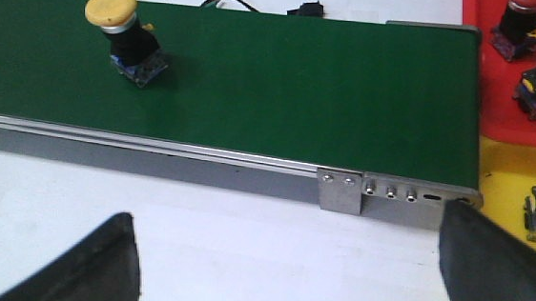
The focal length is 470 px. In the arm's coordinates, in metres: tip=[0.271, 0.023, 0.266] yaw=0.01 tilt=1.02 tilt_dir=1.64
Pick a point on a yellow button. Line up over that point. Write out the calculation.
Yellow button: at (110, 9)
Spot straight below the gripper: below the picture
Error right in the picture ~ -0.139 m
Error up in the picture ~ 0.223 m
Picture right, in the arm's axes = (cos(yaw), sin(yaw)) = (cos(0.01), sin(0.01)) = (1.000, 0.010)
Picture up, in the arm's axes = (-sin(yaw), cos(yaw)) = (-0.010, 1.000)
Move = error right * picture right + error up * picture up = -0.139 * (1.000, 0.010) + 0.223 * (-0.010, 1.000) = (-0.141, 0.222) m
Goal = tip + move = (0.271, 0.023) + (-0.141, 0.222) = (0.130, 0.245) m
Length of the move = sqrt((-0.141)**2 + 0.222**2) = 0.263 m
Lined up to begin with (within 0.02 m)? 0.263 >= 0.02, so no
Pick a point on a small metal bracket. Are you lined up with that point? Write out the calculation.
Small metal bracket: at (339, 185)
Spot straight below the gripper: below the picture
Error right in the picture ~ 0.014 m
Error up in the picture ~ 0.126 m
Picture right, in the arm's axes = (cos(yaw), sin(yaw)) = (cos(0.01), sin(0.01)) = (1.000, 0.010)
Picture up, in the arm's axes = (-sin(yaw), cos(yaw)) = (-0.010, 1.000)
Move = error right * picture right + error up * picture up = 0.014 * (1.000, 0.010) + 0.126 * (-0.010, 1.000) = (0.013, 0.126) m
Goal = tip + move = (0.271, 0.023) + (0.013, 0.126) = (0.284, 0.149) m
Length of the move = sqrt(0.013**2 + 0.126**2) = 0.127 m
Lined up (within 0.02 m)? 0.127 >= 0.02, so no
